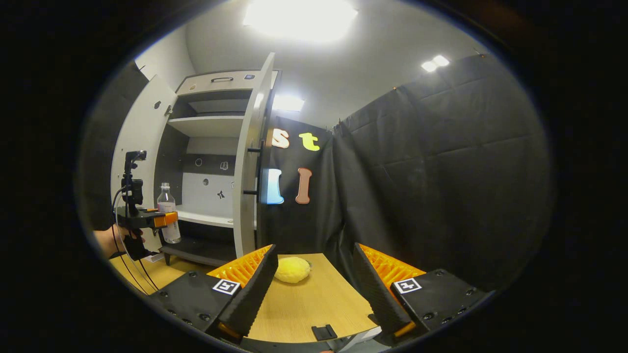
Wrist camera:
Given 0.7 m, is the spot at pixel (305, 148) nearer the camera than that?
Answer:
No
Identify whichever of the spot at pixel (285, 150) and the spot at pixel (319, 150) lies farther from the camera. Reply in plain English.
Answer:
It would be the spot at pixel (319, 150).
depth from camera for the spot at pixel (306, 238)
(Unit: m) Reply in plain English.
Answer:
Close to 1.17 m.
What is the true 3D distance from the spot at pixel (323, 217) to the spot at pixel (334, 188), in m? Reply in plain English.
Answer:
Roughly 0.30 m in a straight line.
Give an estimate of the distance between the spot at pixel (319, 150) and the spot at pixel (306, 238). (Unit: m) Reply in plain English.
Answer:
Approximately 0.86 m.
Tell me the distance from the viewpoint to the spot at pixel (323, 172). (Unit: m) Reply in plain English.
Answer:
1.34 m or so.
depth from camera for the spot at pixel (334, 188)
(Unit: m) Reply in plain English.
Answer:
Estimated at 1.35 m.
